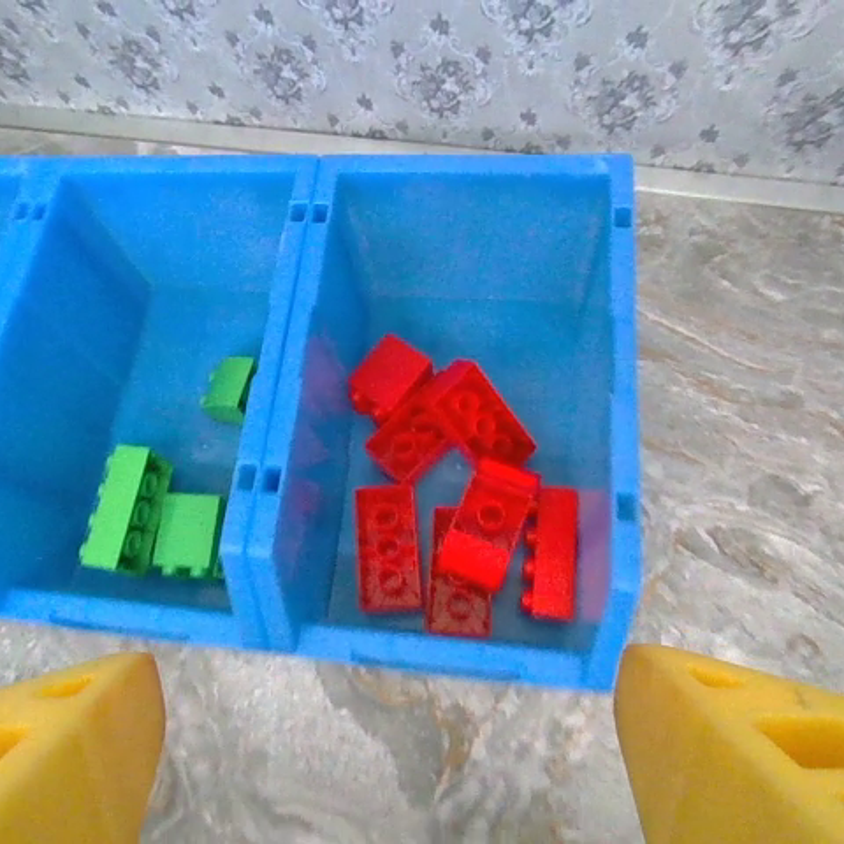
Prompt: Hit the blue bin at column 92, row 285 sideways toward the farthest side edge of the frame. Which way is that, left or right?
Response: Right

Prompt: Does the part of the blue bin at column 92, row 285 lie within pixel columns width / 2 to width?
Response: No

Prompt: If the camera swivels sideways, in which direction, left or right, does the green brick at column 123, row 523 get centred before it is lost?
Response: Left

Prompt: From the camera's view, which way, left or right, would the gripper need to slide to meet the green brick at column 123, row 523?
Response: Left

